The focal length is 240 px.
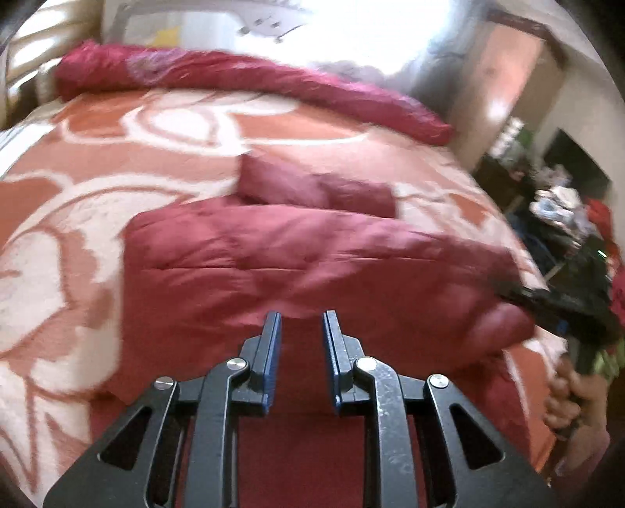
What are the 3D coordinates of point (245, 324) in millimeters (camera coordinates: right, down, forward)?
(-38, 46, 156)

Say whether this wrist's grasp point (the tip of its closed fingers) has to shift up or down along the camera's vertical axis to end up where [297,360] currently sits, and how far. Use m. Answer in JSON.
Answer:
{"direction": "down", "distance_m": 0.036}

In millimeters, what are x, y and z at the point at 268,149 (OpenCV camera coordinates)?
(-63, -209, 438)

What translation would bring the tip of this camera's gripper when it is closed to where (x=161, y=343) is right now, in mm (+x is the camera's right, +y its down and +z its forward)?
(-102, 29, 16)

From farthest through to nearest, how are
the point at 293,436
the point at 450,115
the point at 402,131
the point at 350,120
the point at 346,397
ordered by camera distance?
1. the point at 450,115
2. the point at 402,131
3. the point at 350,120
4. the point at 293,436
5. the point at 346,397

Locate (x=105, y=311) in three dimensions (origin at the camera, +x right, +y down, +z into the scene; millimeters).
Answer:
(-199, 56, 181)

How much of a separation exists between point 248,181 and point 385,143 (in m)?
0.569

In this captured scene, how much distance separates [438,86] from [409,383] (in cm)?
243.7

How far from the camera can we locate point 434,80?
1451 mm

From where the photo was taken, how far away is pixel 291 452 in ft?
0.413

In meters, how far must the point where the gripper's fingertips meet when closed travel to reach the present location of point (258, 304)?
0.046

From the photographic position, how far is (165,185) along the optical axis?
11.99 inches

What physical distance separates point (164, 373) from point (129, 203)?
0.804 feet

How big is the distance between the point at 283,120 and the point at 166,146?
1.035 ft

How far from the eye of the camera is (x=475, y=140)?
1478mm

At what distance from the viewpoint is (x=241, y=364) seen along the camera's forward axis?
0.077 m

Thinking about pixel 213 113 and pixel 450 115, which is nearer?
pixel 213 113

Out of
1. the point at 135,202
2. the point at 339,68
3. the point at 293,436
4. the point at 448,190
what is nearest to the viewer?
the point at 293,436

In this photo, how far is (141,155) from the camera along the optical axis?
33.2 cm

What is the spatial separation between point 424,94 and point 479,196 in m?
1.563

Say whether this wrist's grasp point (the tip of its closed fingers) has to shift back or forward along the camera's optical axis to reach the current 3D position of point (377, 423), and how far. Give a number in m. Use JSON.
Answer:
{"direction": "back", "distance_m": 0.080}

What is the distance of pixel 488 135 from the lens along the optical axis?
4.394ft

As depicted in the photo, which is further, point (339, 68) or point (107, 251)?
point (339, 68)

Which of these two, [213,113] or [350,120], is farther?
[350,120]

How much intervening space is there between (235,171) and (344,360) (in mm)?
355

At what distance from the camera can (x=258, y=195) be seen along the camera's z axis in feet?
0.931

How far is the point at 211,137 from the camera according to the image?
16.44 inches
